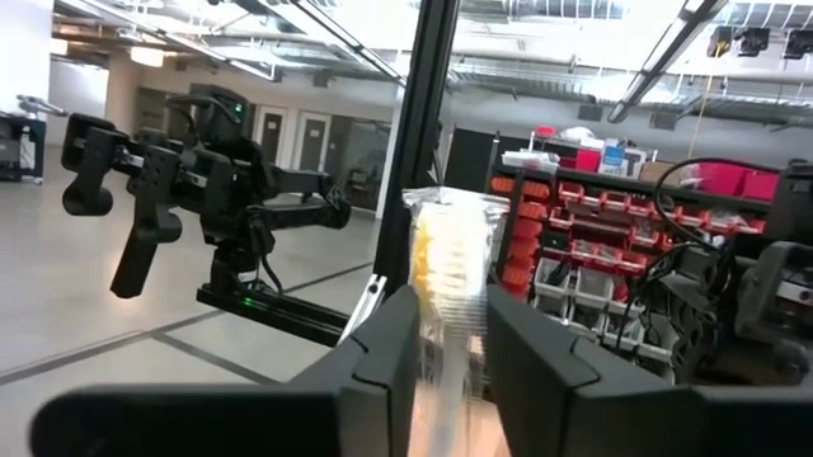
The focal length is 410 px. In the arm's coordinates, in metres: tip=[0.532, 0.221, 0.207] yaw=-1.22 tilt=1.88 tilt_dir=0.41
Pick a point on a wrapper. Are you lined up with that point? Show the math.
Wrapper: at (455, 215)
Spot straight below the gripper: (447, 299)
Gap right in the picture ≈ -0.003 m
Gap up in the picture ≈ 0.001 m
Picture right, in the arm's axes = (cos(yaw), sin(yaw)) = (cos(-1.22), sin(-1.22)) = (0.344, -0.939)
Picture up, in the arm's axes = (-sin(yaw), cos(yaw)) = (0.939, 0.344)
Move = gap right * picture right + gap up * picture up = -0.003 * (0.344, -0.939) + 0.001 * (0.939, 0.344) = (0.000, 0.003) m
Goal = tip + move = (0.532, 0.221) + (0.000, 0.003) = (0.532, 0.224) m
Distance to move = sqrt(0.000^2 + 0.003^2) = 0.003 m
Lined up (within 0.02 m)? 0.003 < 0.02, so yes
